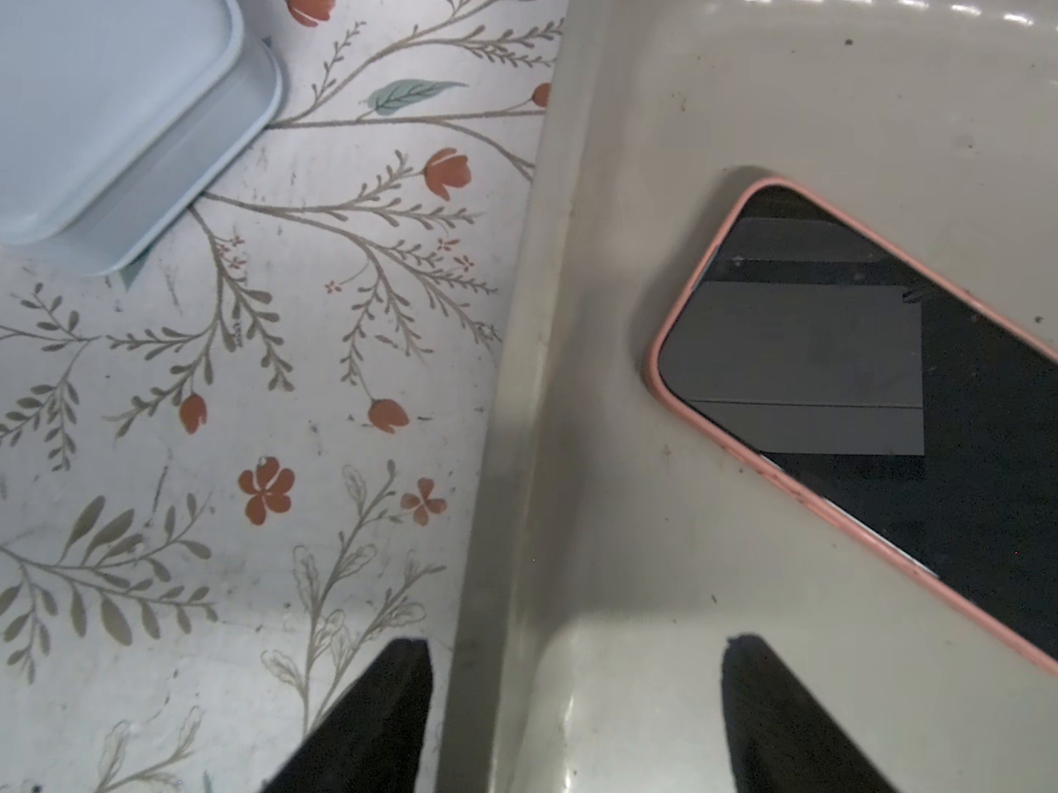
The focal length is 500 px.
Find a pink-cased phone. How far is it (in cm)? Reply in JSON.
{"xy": [819, 505], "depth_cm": 13.3}
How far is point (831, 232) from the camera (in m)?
0.140
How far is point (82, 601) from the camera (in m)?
0.140
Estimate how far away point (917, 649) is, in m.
0.133
